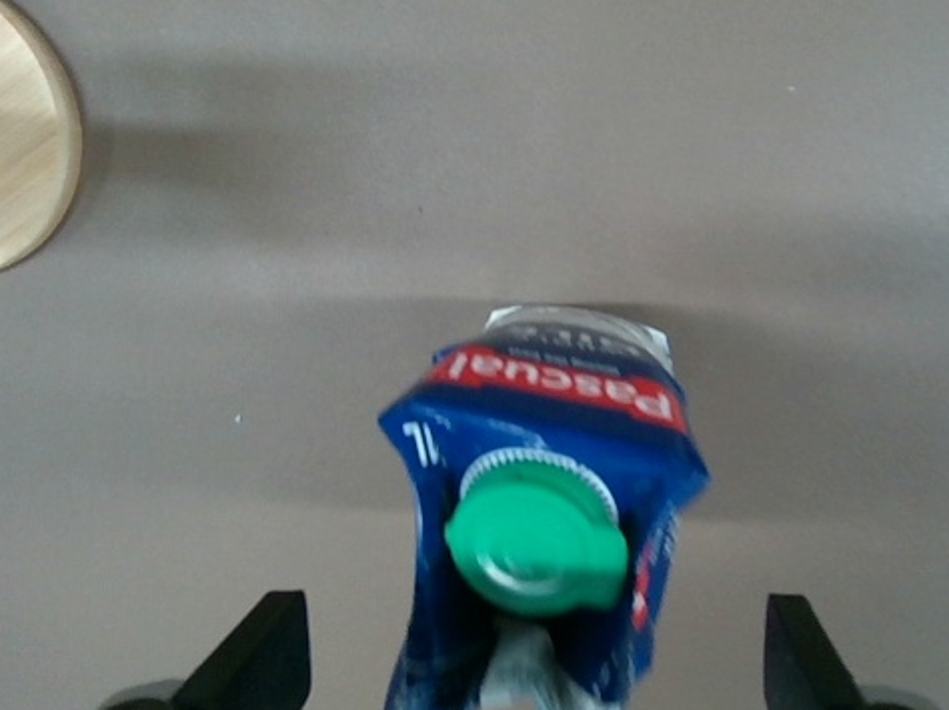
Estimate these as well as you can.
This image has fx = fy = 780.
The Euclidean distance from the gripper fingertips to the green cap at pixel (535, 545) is 30 mm.
